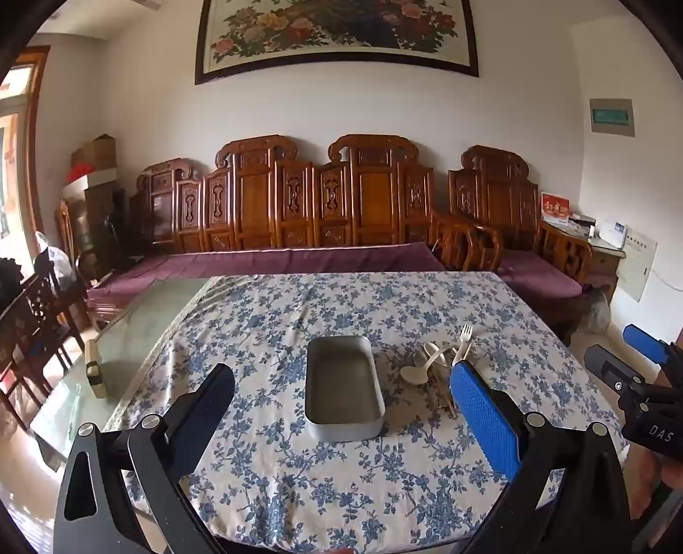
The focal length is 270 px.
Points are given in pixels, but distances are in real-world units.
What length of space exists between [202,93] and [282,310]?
1631mm

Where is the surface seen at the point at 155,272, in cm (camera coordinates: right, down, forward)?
(-107.6, -3.8, 128.4)

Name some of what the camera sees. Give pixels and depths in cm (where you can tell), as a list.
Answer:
- glass table (138,332)
- grey metal tray (345,386): 47.7 cm

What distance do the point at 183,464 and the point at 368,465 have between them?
0.36 metres

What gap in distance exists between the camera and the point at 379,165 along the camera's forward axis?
1454 mm

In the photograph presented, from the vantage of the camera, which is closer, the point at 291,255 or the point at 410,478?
the point at 410,478

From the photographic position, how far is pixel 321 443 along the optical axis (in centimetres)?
36.3

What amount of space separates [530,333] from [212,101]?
2.02 metres

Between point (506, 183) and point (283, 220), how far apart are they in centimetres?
144.1

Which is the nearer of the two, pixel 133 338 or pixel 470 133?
pixel 133 338

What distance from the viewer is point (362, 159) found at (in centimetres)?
144.8

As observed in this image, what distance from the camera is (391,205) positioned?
4.916 ft

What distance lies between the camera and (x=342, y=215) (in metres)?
1.52

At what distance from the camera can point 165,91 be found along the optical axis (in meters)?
1.25

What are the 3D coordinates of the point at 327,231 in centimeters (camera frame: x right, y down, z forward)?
(-8.2, -26.6, 154.5)

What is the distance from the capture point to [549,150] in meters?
1.35

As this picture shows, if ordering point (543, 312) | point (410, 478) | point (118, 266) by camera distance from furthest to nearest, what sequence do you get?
point (118, 266) > point (543, 312) > point (410, 478)

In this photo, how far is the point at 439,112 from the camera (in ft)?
4.43
